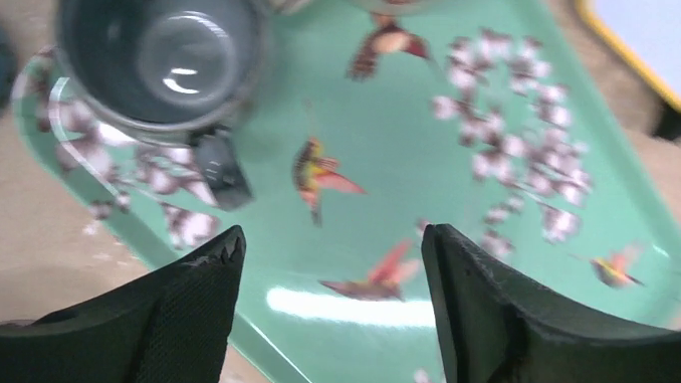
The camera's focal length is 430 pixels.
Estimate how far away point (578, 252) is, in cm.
34.7
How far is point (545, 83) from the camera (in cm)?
32.4
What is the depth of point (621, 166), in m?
0.35
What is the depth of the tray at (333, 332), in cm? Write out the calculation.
Actual size ≈ 36.0 cm
Edge pixels: (123, 241), (627, 144)
Size in the image = √((627 − 123)² + (241 − 144)²) = 513 px
Depth = focal length × actual size / size in the image = 430 × 36.0 / 513 = 30.2 cm
